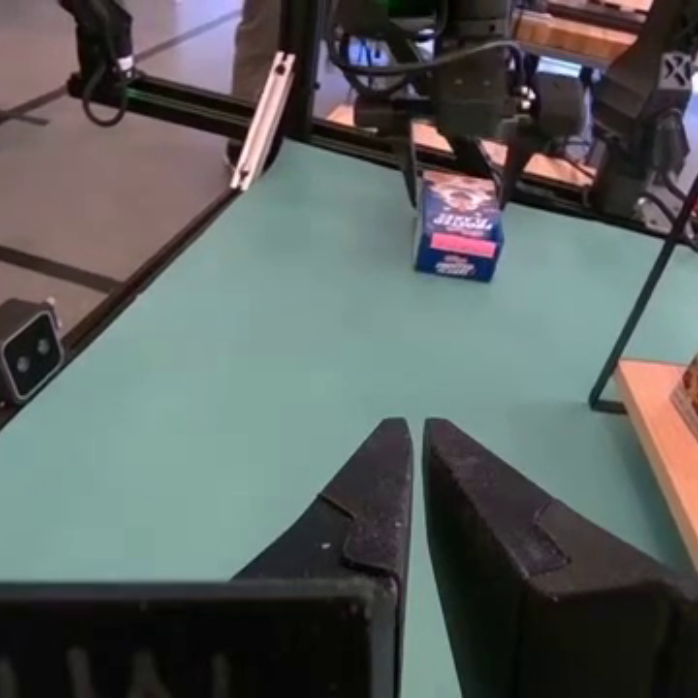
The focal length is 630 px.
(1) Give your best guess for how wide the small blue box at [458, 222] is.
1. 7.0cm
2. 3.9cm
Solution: 1
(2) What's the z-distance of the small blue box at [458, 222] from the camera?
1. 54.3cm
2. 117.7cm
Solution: 1
